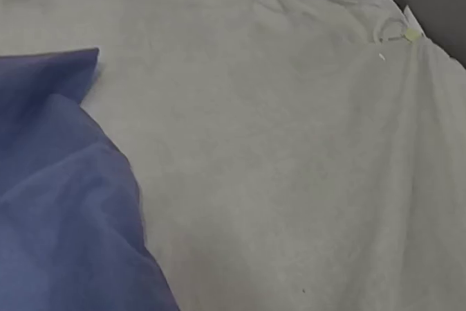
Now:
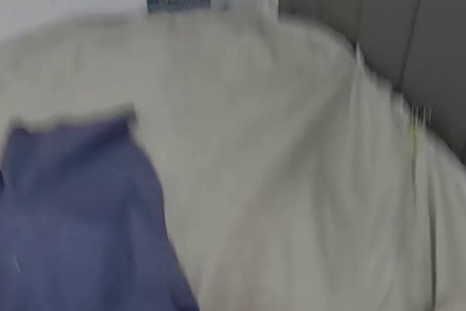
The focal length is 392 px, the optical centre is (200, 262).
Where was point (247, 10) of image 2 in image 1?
out of view
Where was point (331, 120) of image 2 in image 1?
[414, 125]
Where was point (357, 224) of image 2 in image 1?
out of view
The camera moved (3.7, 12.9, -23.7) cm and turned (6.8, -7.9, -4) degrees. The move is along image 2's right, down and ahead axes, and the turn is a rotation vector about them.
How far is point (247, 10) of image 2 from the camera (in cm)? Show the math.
Same point in image 1: out of view, so can't triangulate
Depth: about 100.0 cm
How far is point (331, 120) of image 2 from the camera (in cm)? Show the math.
Same point in image 1: (414, 125)
Lens distortion: too large to triangulate
Depth: about 49.7 cm
